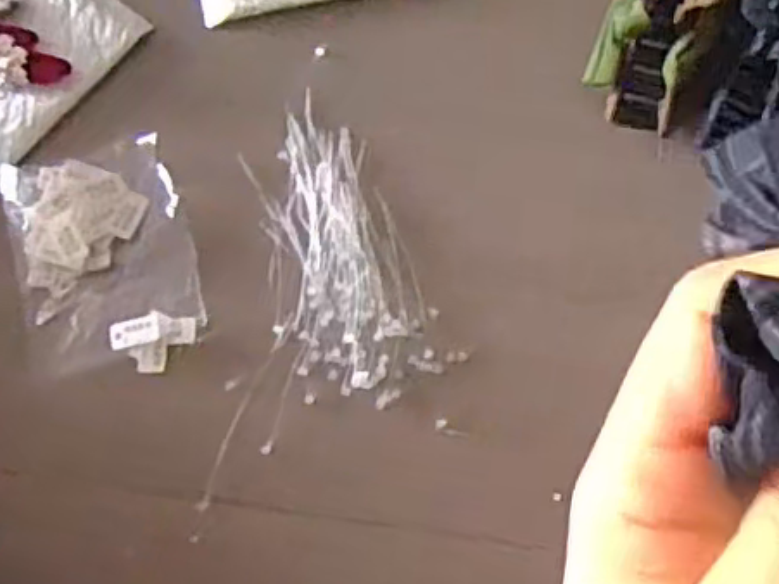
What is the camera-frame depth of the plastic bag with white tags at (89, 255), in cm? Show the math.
Edges: (106, 149), (155, 374)
Physical size across the view ≈ 11.6 cm
Apparent size = √((155 - 106)² + (374 - 149)²) = 230 px
Focal length ≈ 970 px
Depth = focal length × physical size / apparent size = 970 × 11.6 / 230 = 48.9 cm
